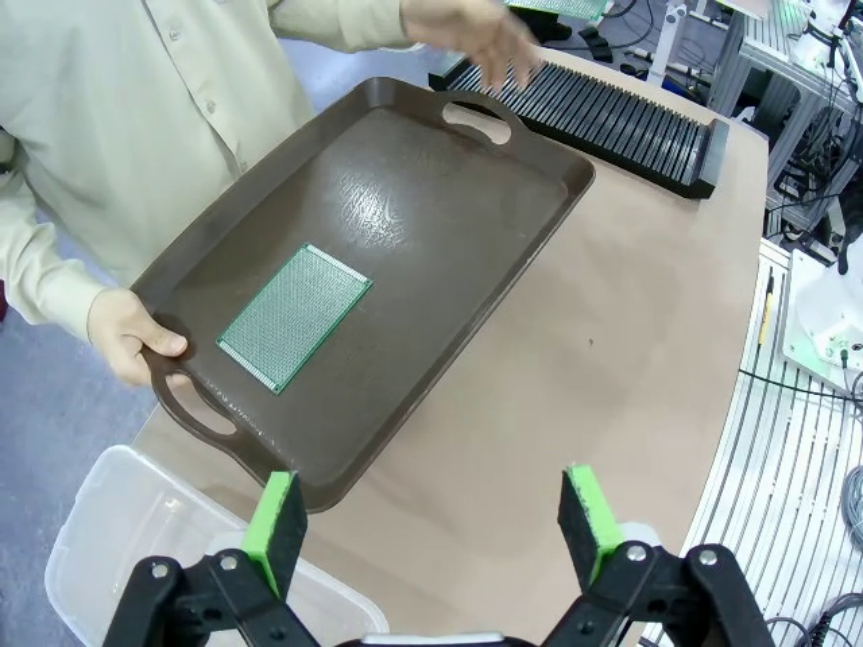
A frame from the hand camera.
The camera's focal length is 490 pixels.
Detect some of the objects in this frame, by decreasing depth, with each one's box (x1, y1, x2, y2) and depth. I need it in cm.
black slotted rack: [429, 58, 728, 199], 64.4 cm
clear plastic container: [44, 446, 388, 647], 43.4 cm

